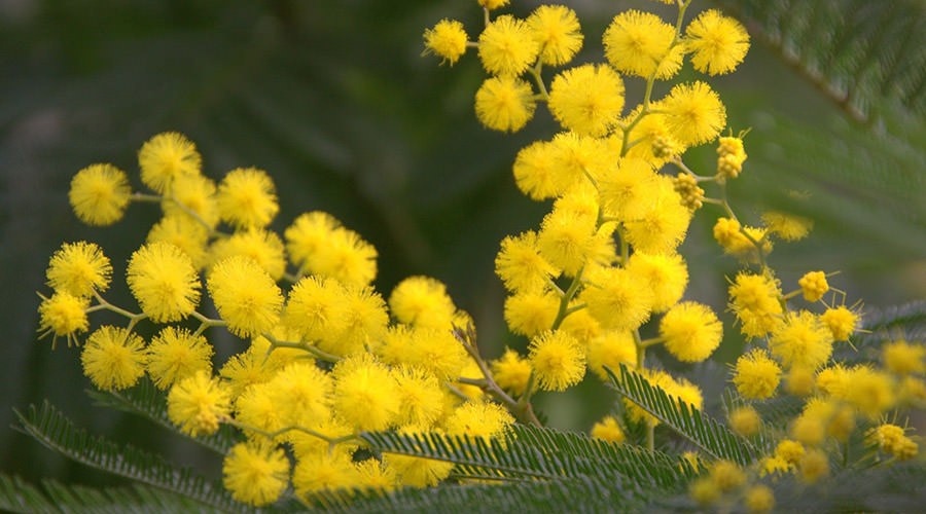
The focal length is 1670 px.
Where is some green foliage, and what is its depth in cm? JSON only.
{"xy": [683, 417], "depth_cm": 22.8}
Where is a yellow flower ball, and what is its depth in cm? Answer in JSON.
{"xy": [100, 194], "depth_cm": 27.3}
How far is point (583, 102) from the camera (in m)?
0.24
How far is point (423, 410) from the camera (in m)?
0.23
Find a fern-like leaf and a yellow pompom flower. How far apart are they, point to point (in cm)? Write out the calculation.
Fern-like leaf: pixel (156, 412), depth ≈ 24.5 cm
Yellow pompom flower: pixel (245, 296), depth ≈ 23.3 cm
Offset across the image ≈ 2.3 cm
Depth offset = 24.5 - 23.3 = 1.2 cm
Total distance = √(offset across the image² + depth offset²) = √(2.3² + 1.2²) = 2.6 cm
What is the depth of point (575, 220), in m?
0.24
